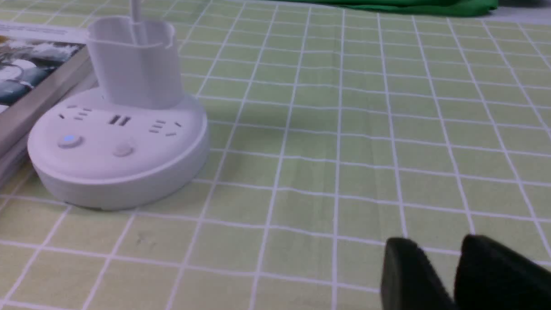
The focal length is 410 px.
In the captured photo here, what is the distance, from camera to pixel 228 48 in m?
0.503

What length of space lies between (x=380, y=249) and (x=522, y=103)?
0.918 ft

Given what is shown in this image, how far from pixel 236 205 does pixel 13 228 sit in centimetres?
14.9

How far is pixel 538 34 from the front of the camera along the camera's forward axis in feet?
1.925

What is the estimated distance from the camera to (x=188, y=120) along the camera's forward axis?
330mm

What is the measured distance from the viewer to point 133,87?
325 mm

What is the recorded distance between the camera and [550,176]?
0.353 m

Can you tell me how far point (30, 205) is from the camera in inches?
11.58

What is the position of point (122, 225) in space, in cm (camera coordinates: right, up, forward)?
(-10.5, -4.9, 28.5)

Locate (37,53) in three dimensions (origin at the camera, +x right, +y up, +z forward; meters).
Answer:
(-0.220, 0.093, 0.384)

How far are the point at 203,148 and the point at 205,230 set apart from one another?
0.072 metres

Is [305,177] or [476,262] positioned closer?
[476,262]

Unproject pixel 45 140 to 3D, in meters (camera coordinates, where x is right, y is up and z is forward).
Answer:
(-0.166, 0.011, 0.301)

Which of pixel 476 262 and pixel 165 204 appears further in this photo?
pixel 165 204

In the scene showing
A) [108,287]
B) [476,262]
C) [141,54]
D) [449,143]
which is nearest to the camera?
[476,262]

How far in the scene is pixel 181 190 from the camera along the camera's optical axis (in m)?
0.313

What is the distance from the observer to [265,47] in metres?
0.510

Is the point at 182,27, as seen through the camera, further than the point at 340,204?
Yes

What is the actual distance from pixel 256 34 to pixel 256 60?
67 millimetres

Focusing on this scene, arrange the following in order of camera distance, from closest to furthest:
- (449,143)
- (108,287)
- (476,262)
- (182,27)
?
(476,262)
(108,287)
(449,143)
(182,27)

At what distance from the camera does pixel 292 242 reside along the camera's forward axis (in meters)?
0.283

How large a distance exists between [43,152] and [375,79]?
13.32 inches

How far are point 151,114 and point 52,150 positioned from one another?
0.074 metres
